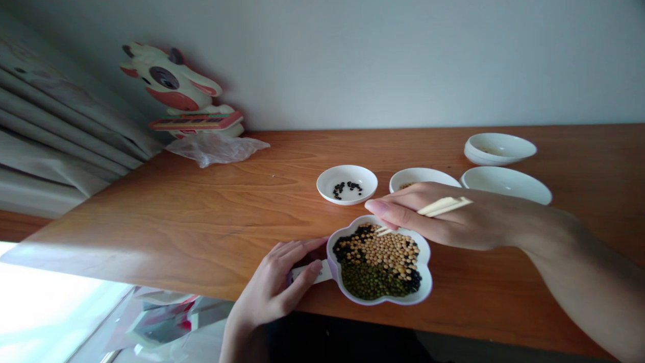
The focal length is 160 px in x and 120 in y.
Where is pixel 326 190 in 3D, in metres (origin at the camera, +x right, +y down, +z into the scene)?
(0.009, 0.026, 0.332)

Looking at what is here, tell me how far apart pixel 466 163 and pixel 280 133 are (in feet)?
1.938

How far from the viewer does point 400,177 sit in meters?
0.289

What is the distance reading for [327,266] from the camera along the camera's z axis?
8.46 inches

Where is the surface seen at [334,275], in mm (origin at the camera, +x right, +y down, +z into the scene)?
(17, 163, 206)

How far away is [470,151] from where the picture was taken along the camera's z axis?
1.110 feet

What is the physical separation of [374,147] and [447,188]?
1.152ft

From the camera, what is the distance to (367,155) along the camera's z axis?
431 millimetres

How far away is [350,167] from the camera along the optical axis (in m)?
0.327

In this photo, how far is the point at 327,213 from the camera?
0.319 m

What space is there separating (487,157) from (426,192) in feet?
1.130

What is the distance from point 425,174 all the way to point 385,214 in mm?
208

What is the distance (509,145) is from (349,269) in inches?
19.11

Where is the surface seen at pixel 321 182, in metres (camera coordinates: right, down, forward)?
(0.000, 0.003, 0.323)

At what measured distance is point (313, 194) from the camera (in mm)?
362

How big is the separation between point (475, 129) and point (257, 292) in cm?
72.5

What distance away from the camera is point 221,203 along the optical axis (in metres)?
0.383

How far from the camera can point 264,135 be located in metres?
0.607
